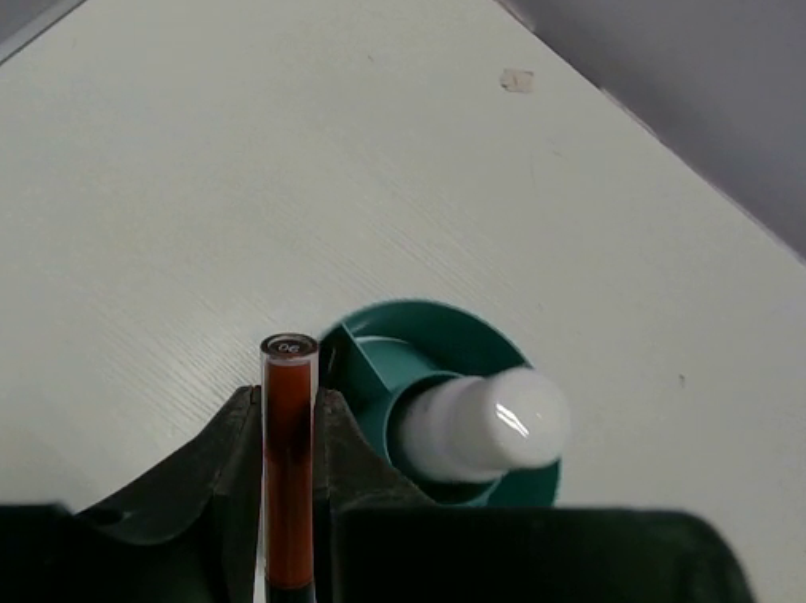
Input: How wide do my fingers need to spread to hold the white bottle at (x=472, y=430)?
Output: Approximately 4.0 centimetres.
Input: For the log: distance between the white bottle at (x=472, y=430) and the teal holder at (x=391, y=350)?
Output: Approximately 16.5 centimetres.
